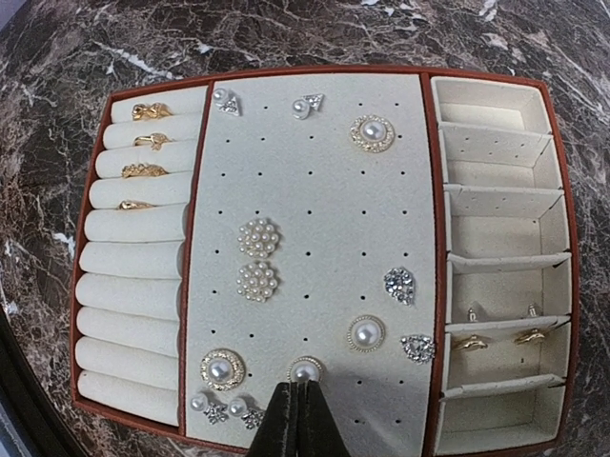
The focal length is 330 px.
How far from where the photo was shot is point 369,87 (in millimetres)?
119

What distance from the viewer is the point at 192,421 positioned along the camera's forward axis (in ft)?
0.338

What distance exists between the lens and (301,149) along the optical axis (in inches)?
4.63

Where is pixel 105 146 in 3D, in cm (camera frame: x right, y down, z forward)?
(-9.3, -4.0, 13.7)

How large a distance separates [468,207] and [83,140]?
21.0 centimetres

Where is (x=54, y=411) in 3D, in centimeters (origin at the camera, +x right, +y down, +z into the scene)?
(-14.4, 10.9, 13.7)

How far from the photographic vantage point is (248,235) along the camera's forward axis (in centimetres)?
10.9

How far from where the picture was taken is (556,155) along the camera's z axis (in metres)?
0.102

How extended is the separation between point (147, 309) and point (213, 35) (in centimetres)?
15.5

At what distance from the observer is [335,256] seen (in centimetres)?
10.8

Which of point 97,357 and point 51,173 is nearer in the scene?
point 97,357

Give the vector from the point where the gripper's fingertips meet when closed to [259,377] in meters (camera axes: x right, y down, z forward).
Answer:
(-0.013, -0.001, 0.010)

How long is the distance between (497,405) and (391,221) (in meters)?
0.093

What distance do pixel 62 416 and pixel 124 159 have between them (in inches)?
6.04

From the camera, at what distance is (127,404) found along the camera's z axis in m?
0.110

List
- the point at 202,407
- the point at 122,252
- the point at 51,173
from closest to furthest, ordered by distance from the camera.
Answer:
the point at 202,407, the point at 122,252, the point at 51,173

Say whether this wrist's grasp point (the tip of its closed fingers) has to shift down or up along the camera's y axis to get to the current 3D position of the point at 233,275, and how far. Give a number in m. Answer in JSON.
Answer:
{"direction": "up", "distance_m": 0.036}

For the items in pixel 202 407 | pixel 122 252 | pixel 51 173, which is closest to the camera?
pixel 202 407

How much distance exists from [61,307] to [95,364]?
0.057 metres

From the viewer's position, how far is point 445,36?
0.472ft

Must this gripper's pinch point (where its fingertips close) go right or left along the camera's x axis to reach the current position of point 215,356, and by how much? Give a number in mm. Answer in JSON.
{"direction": "left", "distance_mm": 28}

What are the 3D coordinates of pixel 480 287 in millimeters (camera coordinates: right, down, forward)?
(75, 24, 117)

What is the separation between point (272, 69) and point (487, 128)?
91 millimetres

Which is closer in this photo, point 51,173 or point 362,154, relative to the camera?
point 362,154

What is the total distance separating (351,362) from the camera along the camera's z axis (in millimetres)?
100

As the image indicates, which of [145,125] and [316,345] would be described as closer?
[316,345]

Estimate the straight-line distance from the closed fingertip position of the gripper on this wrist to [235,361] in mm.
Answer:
24
